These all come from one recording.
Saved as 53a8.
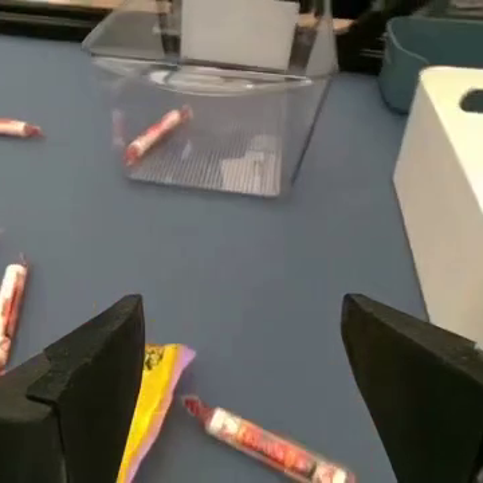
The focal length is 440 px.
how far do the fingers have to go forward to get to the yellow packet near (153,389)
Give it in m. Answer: 0.065
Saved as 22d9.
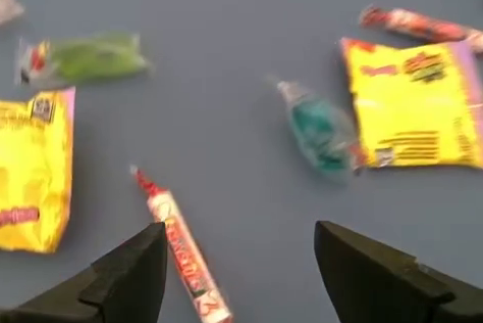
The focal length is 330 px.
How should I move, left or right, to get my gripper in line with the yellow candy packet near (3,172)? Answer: left
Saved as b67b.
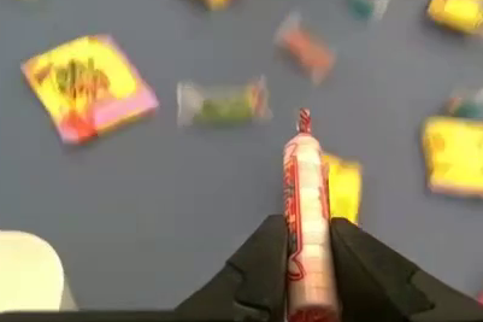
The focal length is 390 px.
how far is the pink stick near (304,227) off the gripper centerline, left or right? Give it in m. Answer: 0.003 left
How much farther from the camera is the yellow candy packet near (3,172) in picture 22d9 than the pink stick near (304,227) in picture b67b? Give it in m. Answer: 0.039
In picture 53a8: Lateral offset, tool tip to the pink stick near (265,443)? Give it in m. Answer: 0.018 right
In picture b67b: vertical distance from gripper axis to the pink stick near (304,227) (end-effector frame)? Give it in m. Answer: 0.005 up
